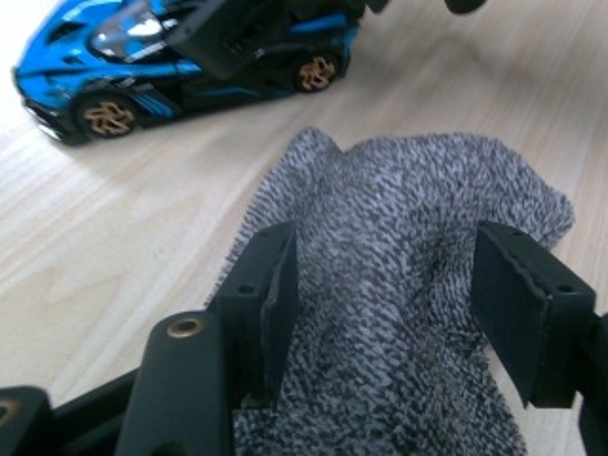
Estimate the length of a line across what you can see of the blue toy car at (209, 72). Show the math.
True size ≈ 13.8 cm
Edge pixels: (14, 72), (344, 72)
Size in pixels = 344 - 14 = 330 px
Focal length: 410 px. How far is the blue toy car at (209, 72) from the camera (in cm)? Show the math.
Distance = focal length · true size / size in pixels = 410 · 13.8 / 330 = 17.1 cm
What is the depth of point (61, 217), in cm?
15.4
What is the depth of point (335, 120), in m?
0.192
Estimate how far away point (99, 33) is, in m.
0.174
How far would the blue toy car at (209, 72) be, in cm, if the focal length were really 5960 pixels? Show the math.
Distance = focal length · true size / size in pixels = 5960 · 13.8 / 330 = 249.2 cm
